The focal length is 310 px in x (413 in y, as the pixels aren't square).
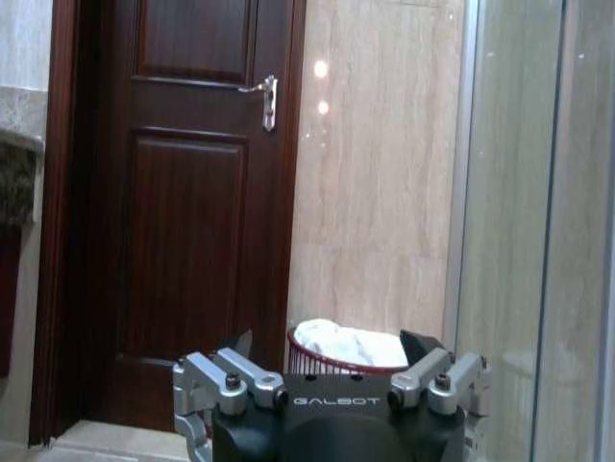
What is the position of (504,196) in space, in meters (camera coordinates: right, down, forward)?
(0.473, -0.069, 0.756)

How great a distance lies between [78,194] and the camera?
3.442 feet

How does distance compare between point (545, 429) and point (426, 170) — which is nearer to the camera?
point (545, 429)

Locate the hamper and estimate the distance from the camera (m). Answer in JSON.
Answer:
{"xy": [327, 363], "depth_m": 0.751}

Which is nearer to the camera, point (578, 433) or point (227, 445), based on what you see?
point (227, 445)

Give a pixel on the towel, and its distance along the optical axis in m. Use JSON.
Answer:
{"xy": [348, 343], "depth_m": 0.883}

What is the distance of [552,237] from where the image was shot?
59.0 cm

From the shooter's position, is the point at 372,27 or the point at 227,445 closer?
the point at 227,445

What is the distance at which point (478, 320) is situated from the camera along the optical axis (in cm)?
83.4

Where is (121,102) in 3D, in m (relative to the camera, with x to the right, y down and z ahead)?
(-0.690, -0.358, 1.113)

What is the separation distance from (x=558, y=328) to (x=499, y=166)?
0.342 m

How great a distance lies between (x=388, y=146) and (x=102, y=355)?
1152 mm

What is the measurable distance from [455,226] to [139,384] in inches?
45.81

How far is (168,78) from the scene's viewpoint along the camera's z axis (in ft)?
3.651

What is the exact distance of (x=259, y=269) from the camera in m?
1.100

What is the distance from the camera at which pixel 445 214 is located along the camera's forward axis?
99.2 centimetres

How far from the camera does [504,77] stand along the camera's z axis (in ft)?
2.627

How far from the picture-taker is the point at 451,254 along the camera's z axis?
3.191ft

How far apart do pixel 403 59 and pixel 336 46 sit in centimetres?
21.7
